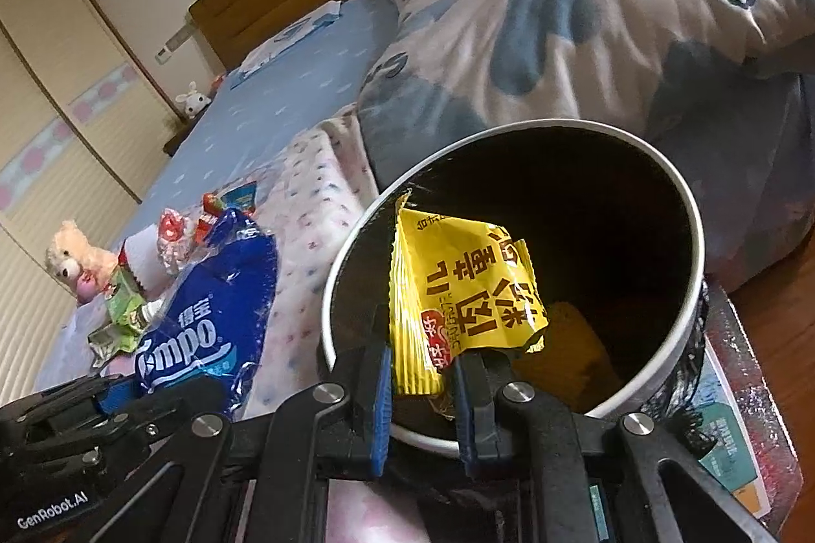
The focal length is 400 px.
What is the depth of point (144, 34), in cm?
201.8
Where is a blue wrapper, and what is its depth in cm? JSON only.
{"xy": [202, 333], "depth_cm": 14.5}
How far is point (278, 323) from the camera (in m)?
0.26
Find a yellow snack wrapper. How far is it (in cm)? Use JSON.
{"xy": [461, 288], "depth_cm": 10.5}
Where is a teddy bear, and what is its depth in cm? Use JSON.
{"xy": [76, 262], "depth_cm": 59.1}
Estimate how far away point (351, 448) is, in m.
0.07
